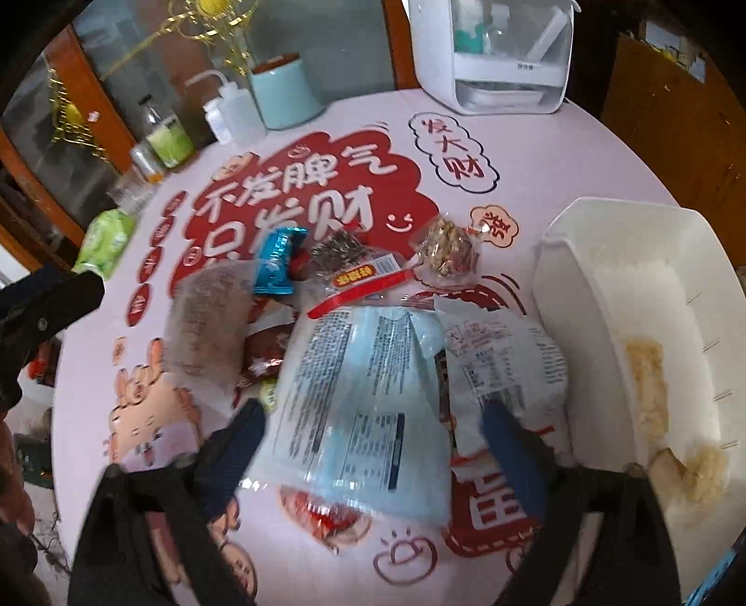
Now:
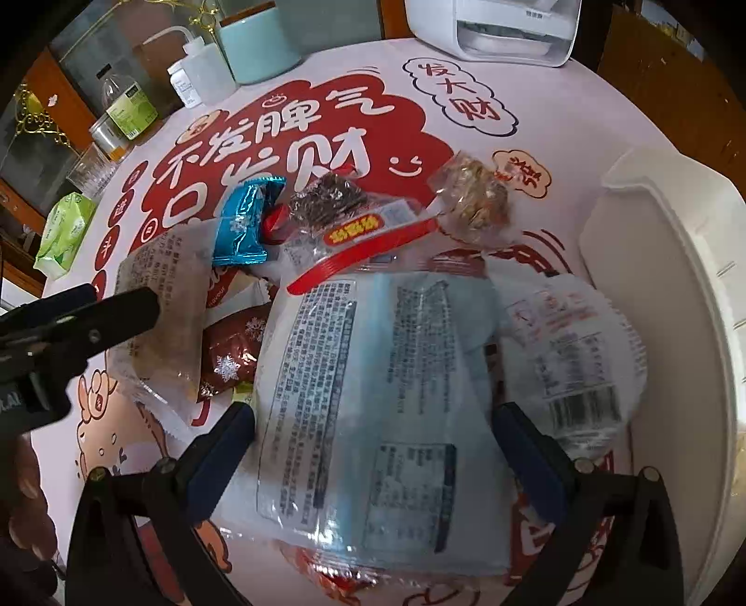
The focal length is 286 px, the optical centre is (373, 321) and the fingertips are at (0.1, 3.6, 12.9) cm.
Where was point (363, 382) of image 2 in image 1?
[351, 374]
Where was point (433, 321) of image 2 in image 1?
[399, 338]
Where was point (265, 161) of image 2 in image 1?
[291, 210]
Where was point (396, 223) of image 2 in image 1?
[383, 272]
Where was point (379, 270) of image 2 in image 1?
[368, 304]
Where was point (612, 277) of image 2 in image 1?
[553, 310]
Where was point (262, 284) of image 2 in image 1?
[289, 309]
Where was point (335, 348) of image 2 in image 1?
[335, 353]
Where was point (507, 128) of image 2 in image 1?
[489, 184]
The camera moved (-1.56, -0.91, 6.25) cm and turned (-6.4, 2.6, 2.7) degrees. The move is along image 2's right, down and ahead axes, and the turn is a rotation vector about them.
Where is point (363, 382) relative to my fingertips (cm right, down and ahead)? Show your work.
In image 1: (351, 374)
Lens distortion: small
With the camera's turn undone = (351, 374) rotated by (6.4, -2.6, -2.7) degrees = (340, 343)
Disparity in y = 343 - 382 = -39 px
Pixels from centre = 343 - 321 = 22 px
Depth = (focal length * move down - pixels from centre * move ahead) / disparity = (286 * (-0.91) - 22 * 6.25) / (-39) = (-260.26 - 137.5) / (-39) = -397.76 / (-39) = 10.2 cm
Right of the camera = (x - centre x) * depth / focal length = (363 - 373) * 10.2 / 286 = -0.4 cm
Down from the camera = (y - centre y) * depth / focal length = (382 - 321) * 10.2 / 286 = 2.2 cm
Offset = (right, down, depth) - fingertips = (-0.4, 2.2, 10.2) - (0.1, 3.6, 12.9) = (-0.5, -1.4, -2.7) cm
Between the fingers? no
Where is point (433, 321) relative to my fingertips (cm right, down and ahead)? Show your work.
In image 1: (399, 338)
Lens distortion: small
With the camera's turn undone = (399, 338) rotated by (6.4, -2.6, -2.7) degrees = (386, 305)
Disparity in x = 386 - 433 = -47 px
Pixels from centre = 386 - 373 = 13 px
Depth = (focal length * move right - pixels from centre * move ahead) / disparity = (286 * (-1.56) - 13 * 6.25) / (-47) = (-446.16 - 81.25) / (-47) = -527.41 / (-47) = 11.2 cm
Right of the camera = (x - centre x) * depth / focal length = (433 - 373) * 11.2 / 286 = 2.3 cm
Down from the camera = (y - centre y) * depth / focal length = (321 - 321) * 11.2 / 286 = 0.0 cm
Offset = (right, down, depth) - fingertips = (2.3, 0.0, 11.2) - (0.1, 3.6, 12.9) = (2.2, -3.6, -1.7) cm
Between the fingers? no
